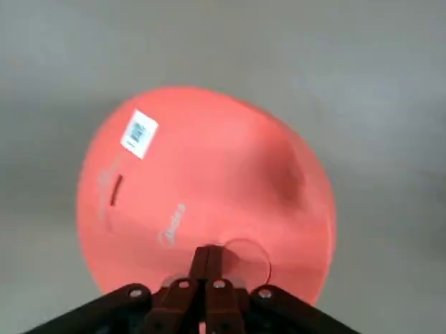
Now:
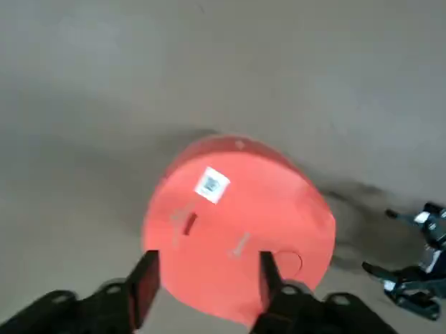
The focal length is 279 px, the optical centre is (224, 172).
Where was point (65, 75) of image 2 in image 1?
out of view
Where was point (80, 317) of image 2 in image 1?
on the gripper
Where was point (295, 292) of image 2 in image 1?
on the gripper
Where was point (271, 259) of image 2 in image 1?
on the gripper
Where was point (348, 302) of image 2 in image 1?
on the gripper
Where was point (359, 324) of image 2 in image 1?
on the gripper
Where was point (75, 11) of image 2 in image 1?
out of view
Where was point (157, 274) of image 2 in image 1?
on the gripper
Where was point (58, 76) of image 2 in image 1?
out of view
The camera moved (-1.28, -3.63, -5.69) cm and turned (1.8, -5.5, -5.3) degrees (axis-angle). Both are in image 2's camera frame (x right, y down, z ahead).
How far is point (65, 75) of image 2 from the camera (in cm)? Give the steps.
Match in image 1: out of view, so can't triangulate
Estimated depth ≈ 39.9 cm
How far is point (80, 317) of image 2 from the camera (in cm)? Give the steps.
Match in image 1: it moves with the camera, so can't triangulate
Estimated depth ≈ 9.8 cm
